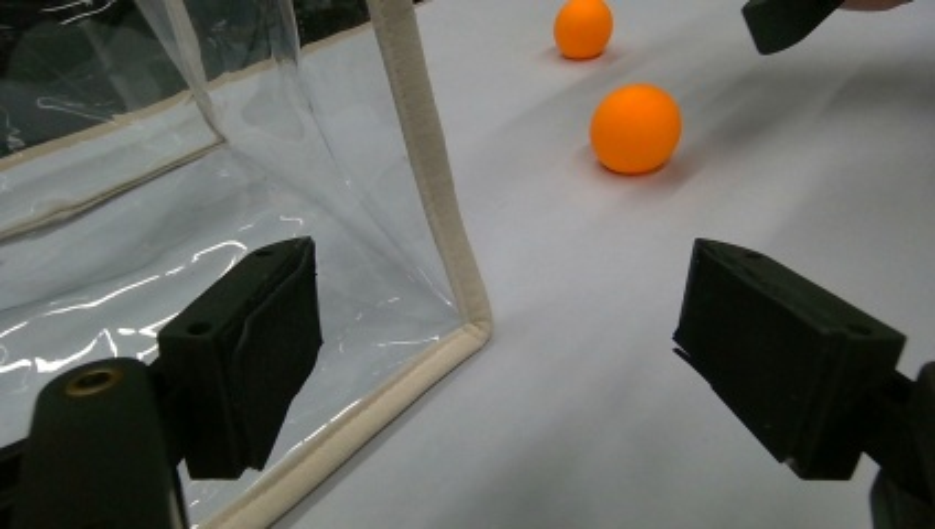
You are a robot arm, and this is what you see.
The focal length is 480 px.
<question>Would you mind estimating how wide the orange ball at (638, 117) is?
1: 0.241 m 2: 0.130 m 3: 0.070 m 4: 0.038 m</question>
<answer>4: 0.038 m</answer>
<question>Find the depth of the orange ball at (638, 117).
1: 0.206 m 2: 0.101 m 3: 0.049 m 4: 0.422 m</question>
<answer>1: 0.206 m</answer>
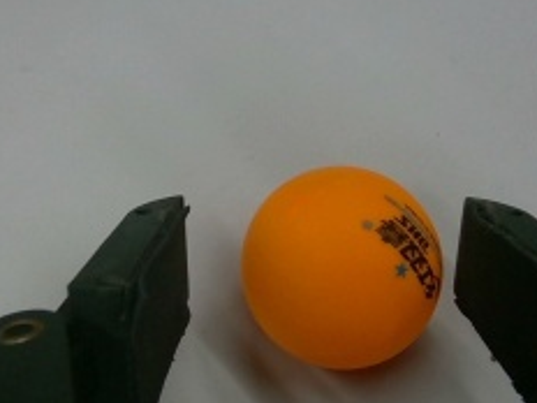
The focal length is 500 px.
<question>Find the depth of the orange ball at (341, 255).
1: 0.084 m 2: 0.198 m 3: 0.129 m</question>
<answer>1: 0.084 m</answer>
